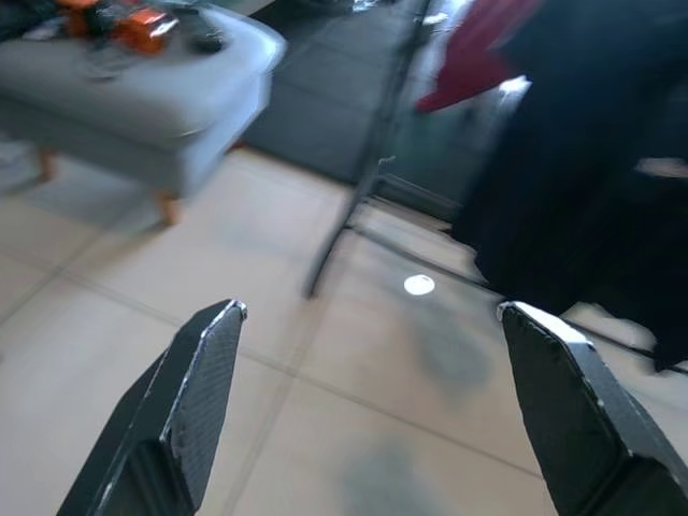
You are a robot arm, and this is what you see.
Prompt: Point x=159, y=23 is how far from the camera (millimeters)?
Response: Point x=159, y=23 sits about 878 mm away.

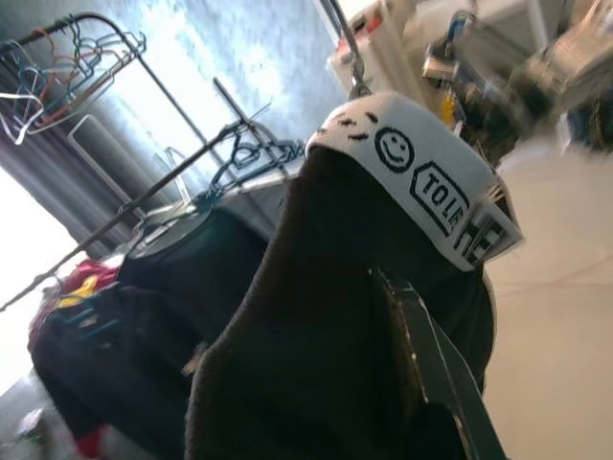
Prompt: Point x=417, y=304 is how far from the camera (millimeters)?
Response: Point x=417, y=304 sits about 85 mm away.

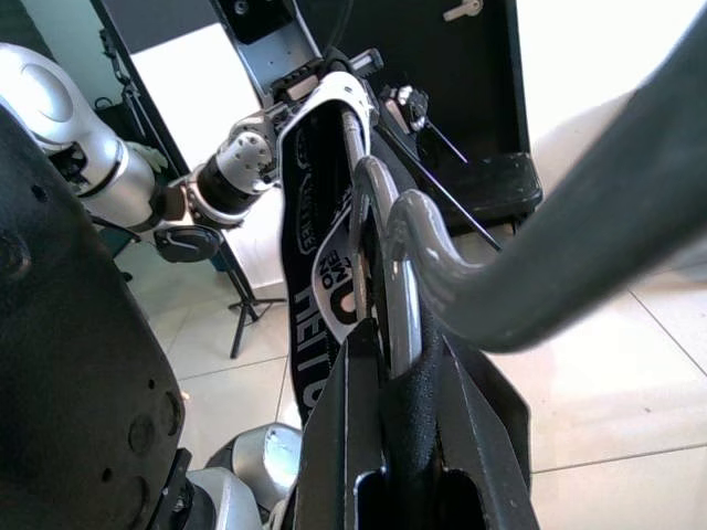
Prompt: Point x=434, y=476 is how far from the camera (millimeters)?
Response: Point x=434, y=476 sits about 64 mm away.

